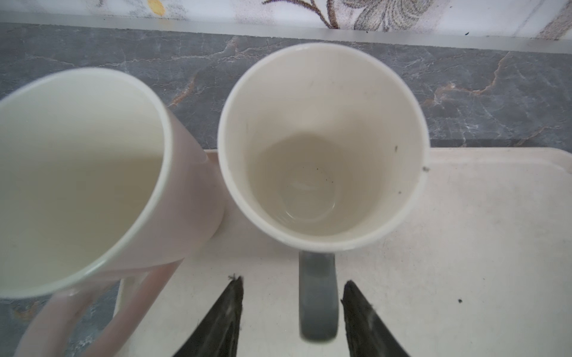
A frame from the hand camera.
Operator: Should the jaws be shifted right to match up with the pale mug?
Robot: no
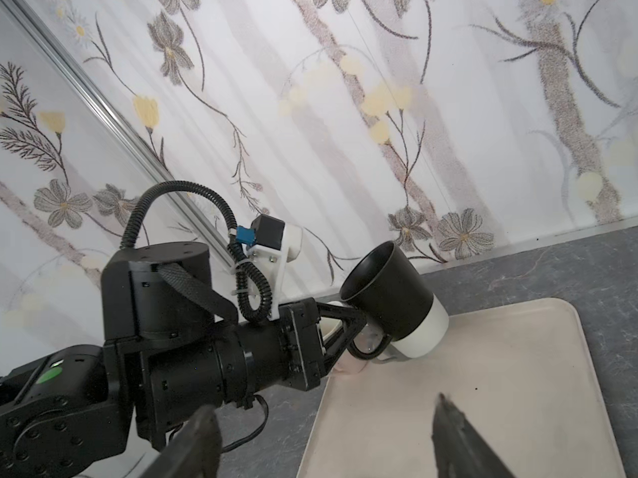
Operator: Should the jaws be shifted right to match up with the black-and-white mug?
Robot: yes
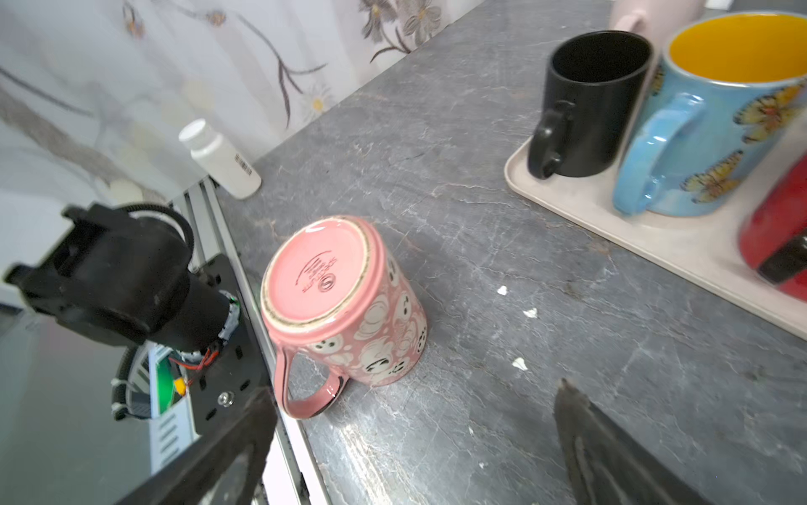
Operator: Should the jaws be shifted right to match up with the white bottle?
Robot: no
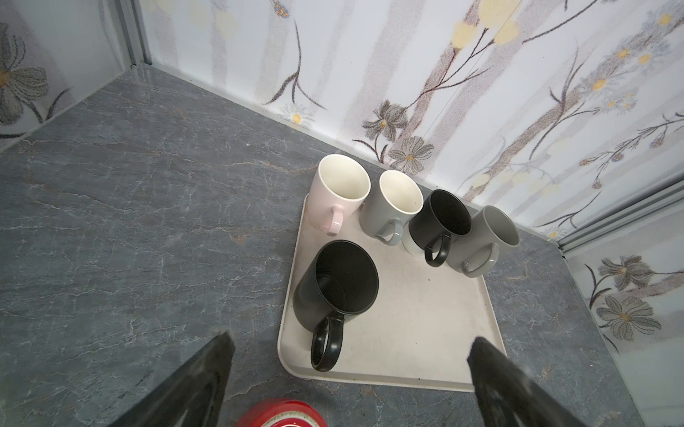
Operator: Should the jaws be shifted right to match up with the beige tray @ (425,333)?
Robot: yes
